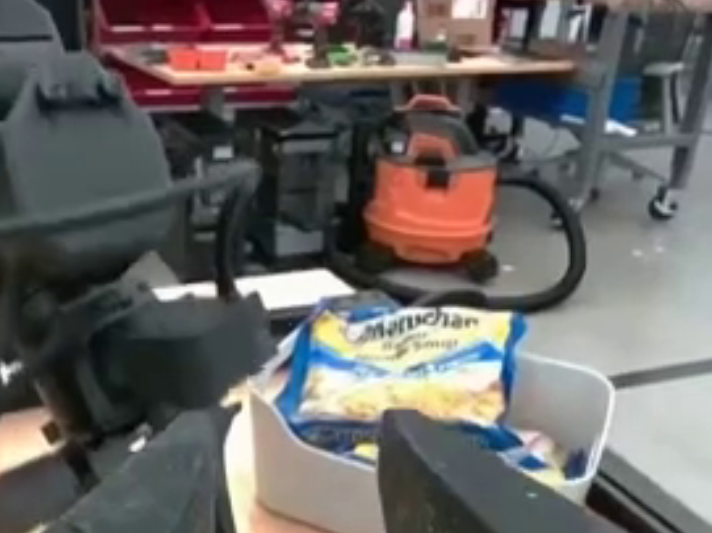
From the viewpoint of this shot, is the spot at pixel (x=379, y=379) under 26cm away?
No.
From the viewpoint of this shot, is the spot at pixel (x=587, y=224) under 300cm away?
No.
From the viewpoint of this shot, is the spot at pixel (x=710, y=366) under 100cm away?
No.
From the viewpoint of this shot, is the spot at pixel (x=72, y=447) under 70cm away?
Yes.
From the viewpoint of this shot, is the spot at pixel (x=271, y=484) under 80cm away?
Yes.
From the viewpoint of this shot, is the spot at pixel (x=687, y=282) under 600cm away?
Yes.
